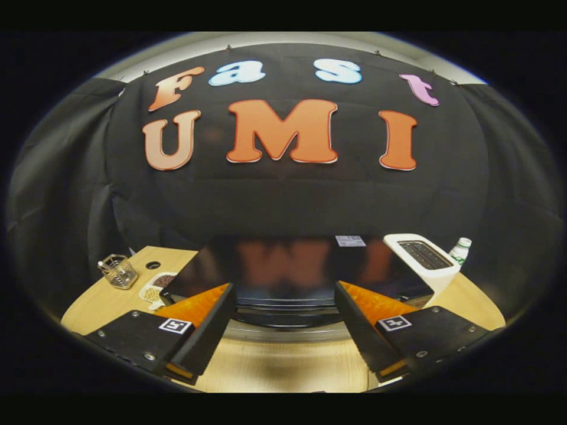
Q: What's the distance between the surface at (368, 206) and the surface at (238, 123)? Use meters. A rough figure will do.
A: 0.55
Q: What's the distance to the surface at (228, 131) from the camera position? Use meters. A rough figure will do.
A: 0.57
Q: Checking: how far is the surface at (238, 123) from my camera right now? Use meters. A rough figure will do.
A: 0.56
Q: Is the surface at (189, 307) at less than 0.16 metres from the camera?
A: yes
Q: I want to know how far the surface at (368, 206) is from the camera. Use meters. A rough figure will do.
A: 0.63
Q: Could you work out the distance between the surface at (228, 131) and the surface at (184, 285)? Use meters. A rough figure will do.
A: 0.56
Q: Find the distance between the surface at (387, 239) and the camera. Use meters. A rough figure will do.
A: 0.47
Q: Range to the surface at (304, 355)? Use meters. A rough figure will do.
A: 0.25
